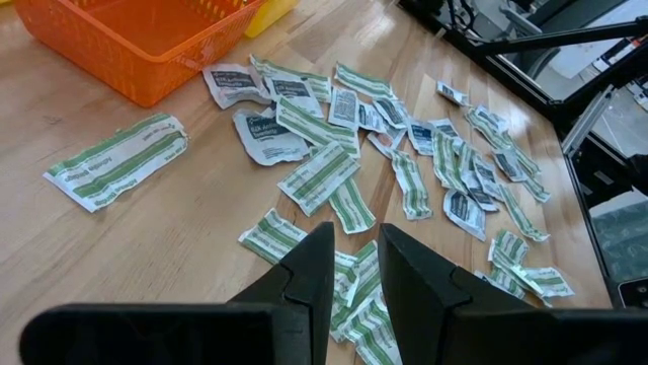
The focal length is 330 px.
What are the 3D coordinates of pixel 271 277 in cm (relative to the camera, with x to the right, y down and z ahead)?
(-1.1, 1.9, 6.8)

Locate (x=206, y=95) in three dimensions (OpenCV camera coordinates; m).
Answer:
(-0.099, -0.074, 0.270)

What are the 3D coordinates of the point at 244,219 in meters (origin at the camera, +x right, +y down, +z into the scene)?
(-0.056, 0.023, 0.224)

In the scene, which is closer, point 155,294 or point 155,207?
point 155,294

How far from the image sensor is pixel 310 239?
0.090 m

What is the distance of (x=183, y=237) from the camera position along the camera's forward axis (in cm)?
19.8

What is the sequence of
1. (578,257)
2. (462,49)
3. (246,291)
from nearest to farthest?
(246,291), (578,257), (462,49)

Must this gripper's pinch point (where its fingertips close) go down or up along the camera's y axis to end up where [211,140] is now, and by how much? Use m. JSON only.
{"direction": "up", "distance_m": 0.053}

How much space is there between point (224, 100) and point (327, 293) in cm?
23.0

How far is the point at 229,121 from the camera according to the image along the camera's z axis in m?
0.267

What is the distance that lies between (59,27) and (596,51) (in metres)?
4.497

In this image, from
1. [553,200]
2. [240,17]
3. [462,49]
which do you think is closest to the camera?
[240,17]

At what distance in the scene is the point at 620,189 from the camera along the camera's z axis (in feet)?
2.385

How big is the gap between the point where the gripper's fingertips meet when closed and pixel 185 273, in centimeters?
12.3

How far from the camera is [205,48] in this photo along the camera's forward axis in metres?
0.240

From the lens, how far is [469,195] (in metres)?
0.370

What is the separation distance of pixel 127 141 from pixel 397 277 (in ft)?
0.672

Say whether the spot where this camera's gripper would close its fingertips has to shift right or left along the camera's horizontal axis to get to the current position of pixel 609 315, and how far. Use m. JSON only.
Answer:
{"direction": "right", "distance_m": 0.020}

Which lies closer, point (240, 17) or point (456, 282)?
point (456, 282)

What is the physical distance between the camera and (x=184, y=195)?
213 mm

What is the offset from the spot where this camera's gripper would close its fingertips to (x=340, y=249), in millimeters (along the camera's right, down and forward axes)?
(1, 29, 137)

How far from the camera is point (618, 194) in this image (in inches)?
28.83

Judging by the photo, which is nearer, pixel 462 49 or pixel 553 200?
pixel 553 200

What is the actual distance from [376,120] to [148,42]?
0.229 meters

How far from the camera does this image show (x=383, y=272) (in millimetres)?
95

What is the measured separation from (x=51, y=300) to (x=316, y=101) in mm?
255

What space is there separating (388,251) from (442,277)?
22 mm
